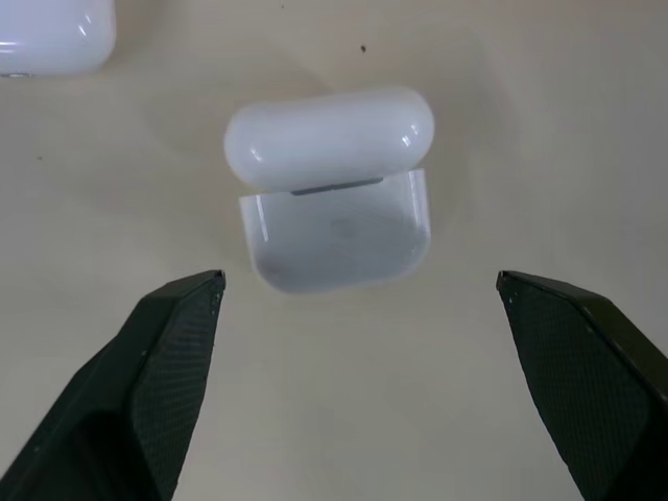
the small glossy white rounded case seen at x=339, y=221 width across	49mm
